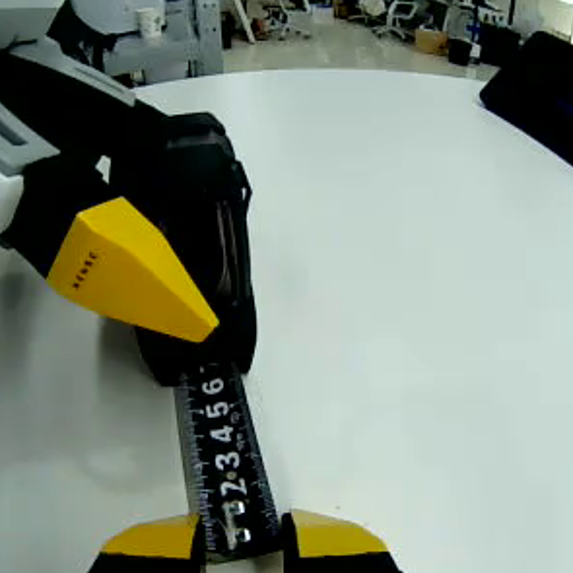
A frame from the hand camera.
distance camera the tape measure
Round it. Spell it out. Answer: twelve centimetres
Tell me if the tape measure would slide into a 3.4 centimetres opening without touching the sides. Answer: yep
